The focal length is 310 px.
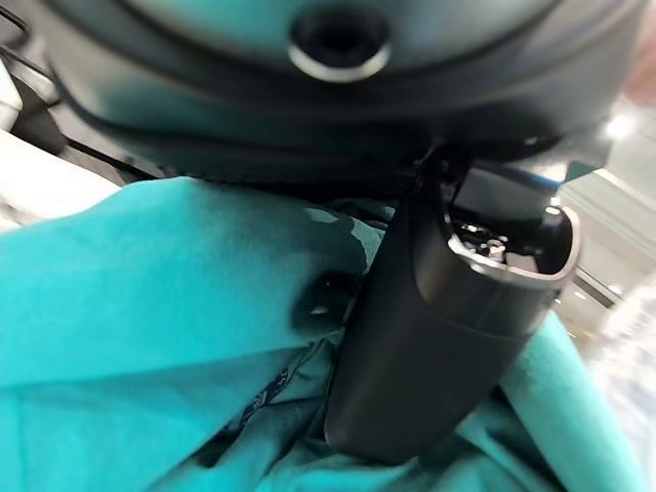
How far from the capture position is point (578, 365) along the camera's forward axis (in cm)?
7.8

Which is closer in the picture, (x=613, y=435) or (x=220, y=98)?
(x=220, y=98)

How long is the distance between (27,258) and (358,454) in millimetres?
99

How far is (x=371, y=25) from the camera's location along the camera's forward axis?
0.134ft

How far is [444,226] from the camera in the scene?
0.06 meters

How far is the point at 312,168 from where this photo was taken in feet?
0.22

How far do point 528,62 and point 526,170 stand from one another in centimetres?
2.4

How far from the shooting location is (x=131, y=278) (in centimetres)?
7.8

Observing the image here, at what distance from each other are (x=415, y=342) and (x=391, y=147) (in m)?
0.04

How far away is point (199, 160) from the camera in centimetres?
6.3

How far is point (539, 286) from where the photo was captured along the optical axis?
0.06 meters

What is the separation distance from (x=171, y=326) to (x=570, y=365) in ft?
0.33

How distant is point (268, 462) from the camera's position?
0.274 feet

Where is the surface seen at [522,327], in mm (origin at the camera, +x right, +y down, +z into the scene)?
(38, 15, 65)

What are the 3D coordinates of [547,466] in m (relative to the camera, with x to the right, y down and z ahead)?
(0.052, 0.053, 0.078)

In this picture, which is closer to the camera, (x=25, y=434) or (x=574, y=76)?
(x=574, y=76)

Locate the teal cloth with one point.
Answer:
(155, 306)

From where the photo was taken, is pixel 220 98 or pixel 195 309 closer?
pixel 220 98
